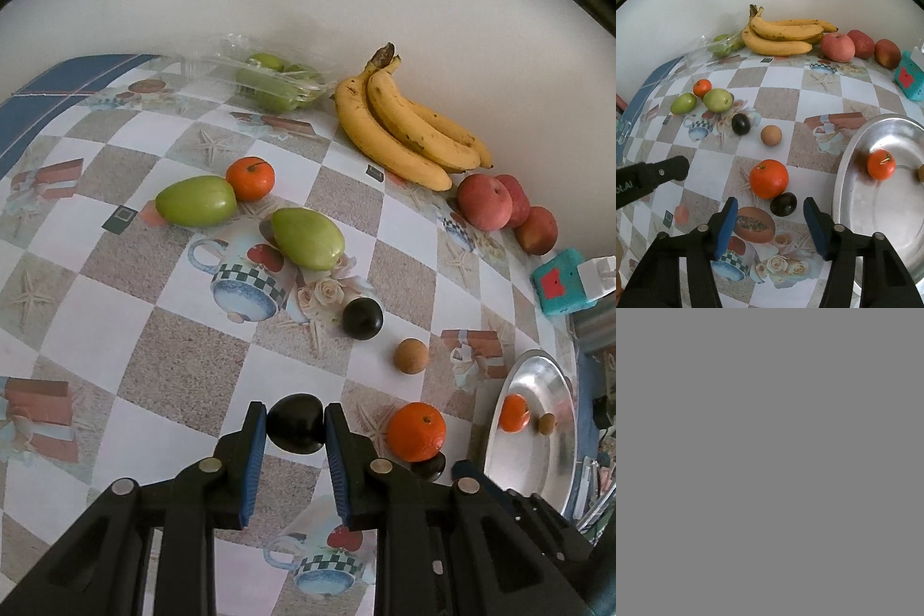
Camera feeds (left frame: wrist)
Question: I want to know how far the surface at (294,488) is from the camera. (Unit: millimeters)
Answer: Estimated at 154 millimeters.

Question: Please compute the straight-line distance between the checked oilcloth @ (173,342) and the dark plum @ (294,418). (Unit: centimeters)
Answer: Approximately 9.5 centimeters.

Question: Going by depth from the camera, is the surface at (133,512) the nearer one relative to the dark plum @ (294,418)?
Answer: yes

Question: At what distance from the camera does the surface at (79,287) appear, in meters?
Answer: It's 0.154 meters away.

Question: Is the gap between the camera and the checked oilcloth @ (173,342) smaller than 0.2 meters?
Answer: yes

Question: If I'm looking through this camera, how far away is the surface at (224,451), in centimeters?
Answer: Its depth is about 8.3 centimeters.

